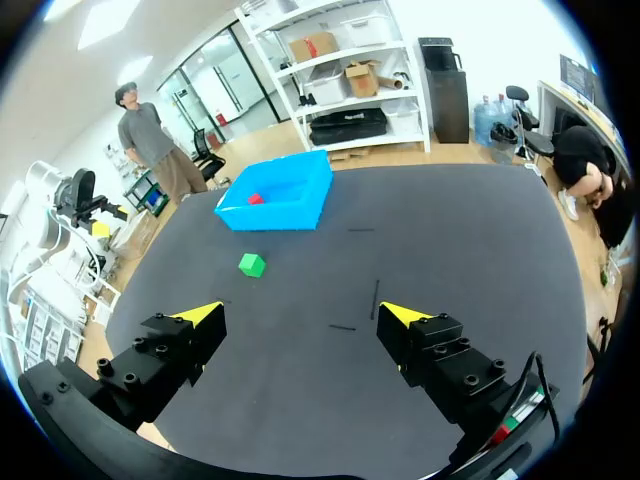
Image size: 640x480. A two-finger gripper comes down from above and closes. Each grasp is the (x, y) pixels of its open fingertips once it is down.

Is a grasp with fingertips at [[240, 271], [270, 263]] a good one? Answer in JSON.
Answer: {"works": true}

